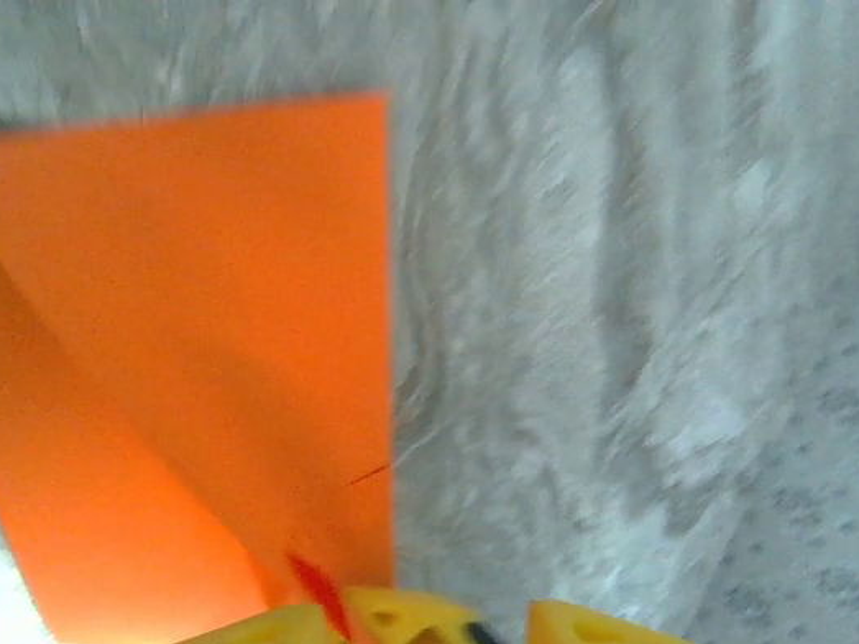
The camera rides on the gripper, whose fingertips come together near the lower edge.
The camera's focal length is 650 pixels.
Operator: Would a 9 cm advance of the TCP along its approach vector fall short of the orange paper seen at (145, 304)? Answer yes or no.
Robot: No
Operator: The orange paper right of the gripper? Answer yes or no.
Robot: No
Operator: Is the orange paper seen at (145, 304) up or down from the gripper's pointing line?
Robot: Up
